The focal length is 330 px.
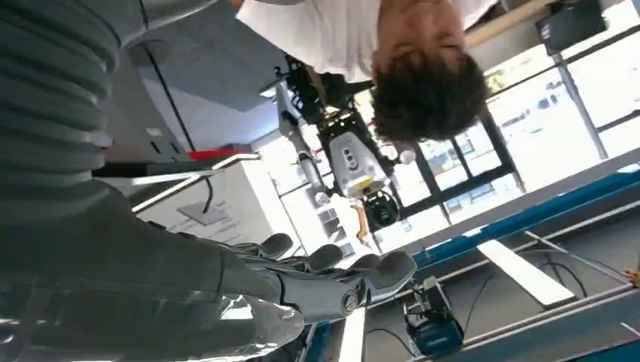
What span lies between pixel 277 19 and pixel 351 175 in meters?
1.377

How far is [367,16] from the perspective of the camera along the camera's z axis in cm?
69.7

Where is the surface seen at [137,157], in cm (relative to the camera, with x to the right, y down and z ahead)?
(-55.5, -7.8, 98.7)

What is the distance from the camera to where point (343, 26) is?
2.319 feet

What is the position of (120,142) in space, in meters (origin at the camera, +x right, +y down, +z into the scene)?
(-0.619, -0.128, 1.003)

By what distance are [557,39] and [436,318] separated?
2.406 m

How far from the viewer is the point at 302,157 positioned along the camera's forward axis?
2148mm

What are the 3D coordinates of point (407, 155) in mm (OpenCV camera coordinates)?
(520, -165, 1939)

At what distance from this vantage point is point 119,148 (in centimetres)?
100.2

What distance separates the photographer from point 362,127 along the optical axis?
2.101 m

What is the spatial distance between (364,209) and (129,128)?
147.1cm

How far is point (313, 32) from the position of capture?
0.707 metres

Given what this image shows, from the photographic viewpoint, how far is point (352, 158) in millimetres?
1987

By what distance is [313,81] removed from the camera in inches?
84.07

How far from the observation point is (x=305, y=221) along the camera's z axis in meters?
6.403
